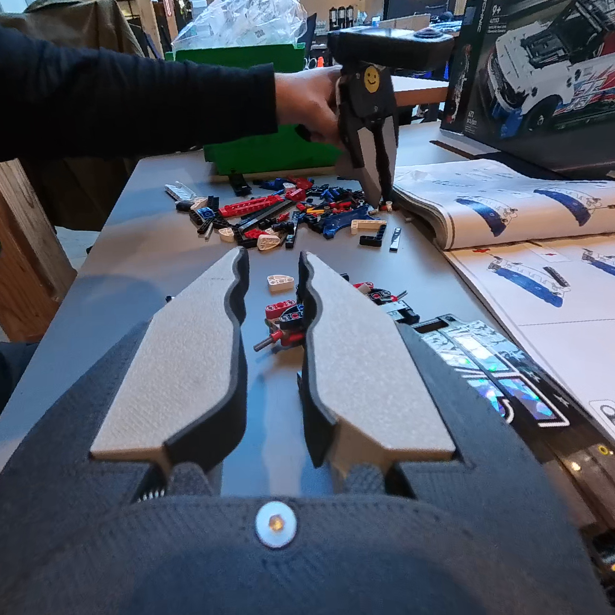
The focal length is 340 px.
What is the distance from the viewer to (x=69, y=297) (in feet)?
1.03

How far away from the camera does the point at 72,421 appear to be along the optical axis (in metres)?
0.07

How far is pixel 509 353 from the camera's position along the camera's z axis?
0.525 feet

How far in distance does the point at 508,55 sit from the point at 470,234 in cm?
44.4

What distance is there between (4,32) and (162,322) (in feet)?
1.44

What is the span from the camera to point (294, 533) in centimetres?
5.2

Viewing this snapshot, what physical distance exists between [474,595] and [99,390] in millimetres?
72

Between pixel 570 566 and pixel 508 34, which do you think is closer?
pixel 570 566

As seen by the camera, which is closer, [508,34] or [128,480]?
[128,480]

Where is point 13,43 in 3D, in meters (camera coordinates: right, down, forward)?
(-0.297, -0.267, 0.302)

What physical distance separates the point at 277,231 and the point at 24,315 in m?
0.95

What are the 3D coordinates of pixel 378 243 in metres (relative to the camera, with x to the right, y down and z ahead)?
(0.072, -0.070, 0.369)

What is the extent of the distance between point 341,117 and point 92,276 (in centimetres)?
31.7

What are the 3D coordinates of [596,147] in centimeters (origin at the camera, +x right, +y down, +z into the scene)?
(36.0, -20.5, 46.2)

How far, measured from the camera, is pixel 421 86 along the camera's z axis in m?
0.81

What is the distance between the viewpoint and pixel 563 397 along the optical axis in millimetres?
145

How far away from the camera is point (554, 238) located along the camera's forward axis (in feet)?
1.20

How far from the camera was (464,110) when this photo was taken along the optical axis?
691 mm

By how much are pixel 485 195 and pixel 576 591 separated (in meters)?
0.39

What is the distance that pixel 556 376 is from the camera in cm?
23.6
